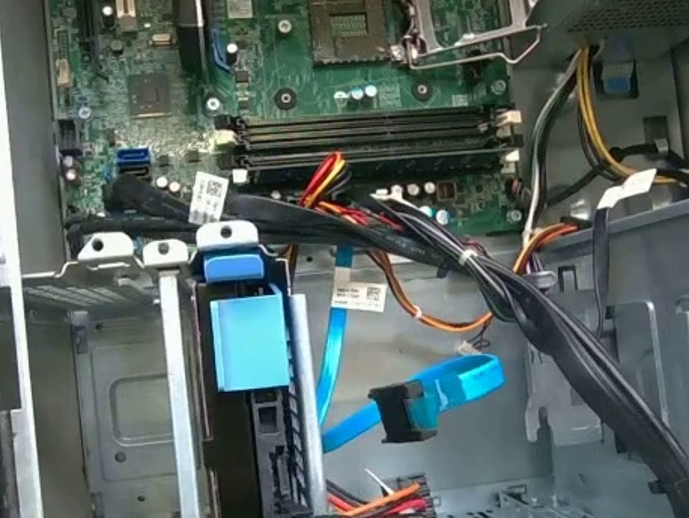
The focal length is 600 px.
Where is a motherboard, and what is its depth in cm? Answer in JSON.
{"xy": [233, 62], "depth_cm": 31.3}
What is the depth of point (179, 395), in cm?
17.1
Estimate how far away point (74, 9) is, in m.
0.310
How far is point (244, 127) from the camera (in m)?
0.302
